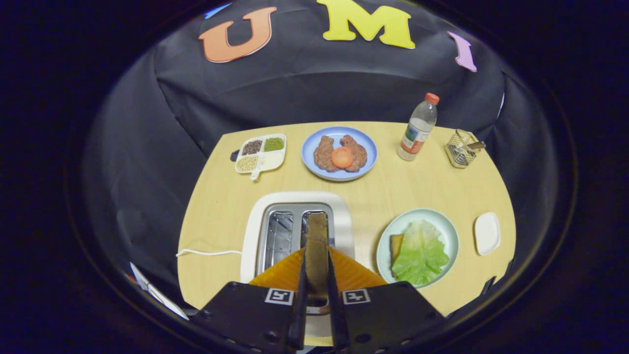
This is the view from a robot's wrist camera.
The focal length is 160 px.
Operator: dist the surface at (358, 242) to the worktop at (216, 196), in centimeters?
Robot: Somewhere around 39.4 centimeters.
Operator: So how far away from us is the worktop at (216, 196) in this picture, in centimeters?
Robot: Its depth is about 38.1 centimeters.
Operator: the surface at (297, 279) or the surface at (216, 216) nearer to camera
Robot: The nearer one is the surface at (297, 279).
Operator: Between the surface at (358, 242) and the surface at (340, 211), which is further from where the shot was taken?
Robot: Looks like the surface at (358, 242).
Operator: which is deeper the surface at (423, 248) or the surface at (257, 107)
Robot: The surface at (257, 107), it's more distant.
